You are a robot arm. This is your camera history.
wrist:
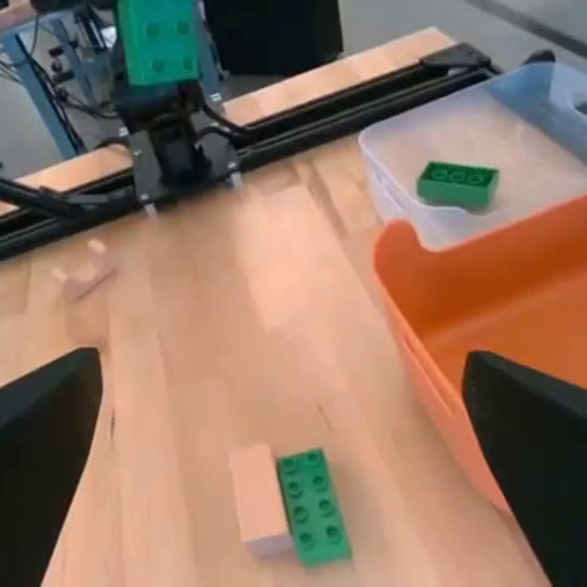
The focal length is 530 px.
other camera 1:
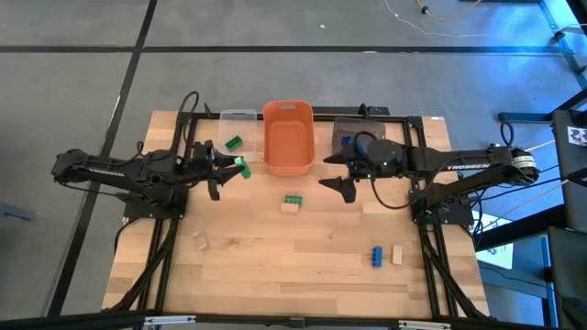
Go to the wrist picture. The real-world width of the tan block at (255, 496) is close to 3.0 cm.
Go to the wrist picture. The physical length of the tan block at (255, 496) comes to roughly 6.8 cm.
